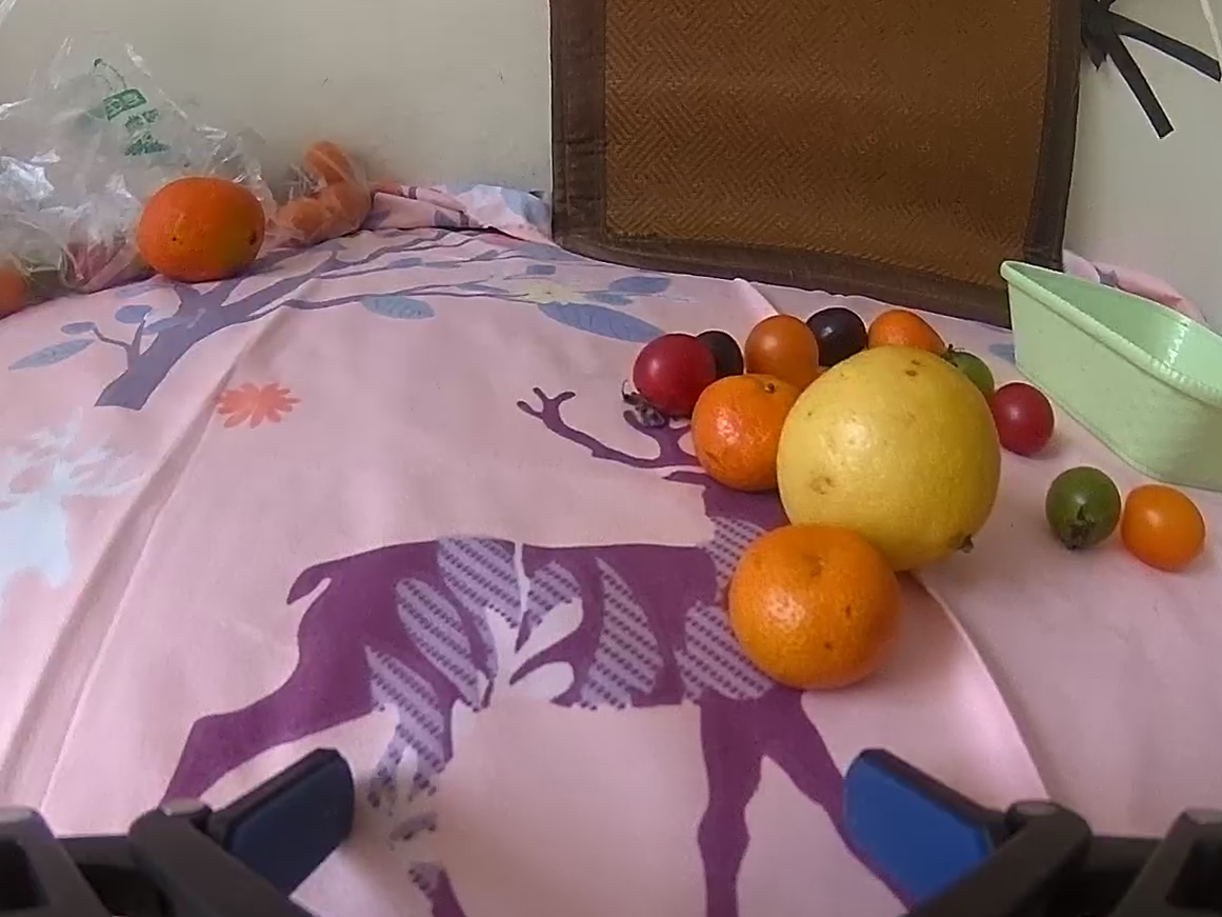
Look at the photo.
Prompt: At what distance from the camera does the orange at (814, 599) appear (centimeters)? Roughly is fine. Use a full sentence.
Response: Relative to the camera, the orange at (814, 599) sits at a depth of 17 centimeters.

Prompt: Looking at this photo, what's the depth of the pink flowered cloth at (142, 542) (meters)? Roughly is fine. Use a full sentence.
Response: Seen from the camera, the pink flowered cloth at (142, 542) lies at a depth of 0.20 meters.

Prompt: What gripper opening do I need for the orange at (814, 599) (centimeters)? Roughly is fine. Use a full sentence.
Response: The estimated width of the orange at (814, 599) is 4 centimeters.

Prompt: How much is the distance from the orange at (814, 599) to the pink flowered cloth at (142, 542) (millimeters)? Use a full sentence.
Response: The vector from the orange at (814, 599) to the pink flowered cloth at (142, 542) has a length of 181 millimeters.

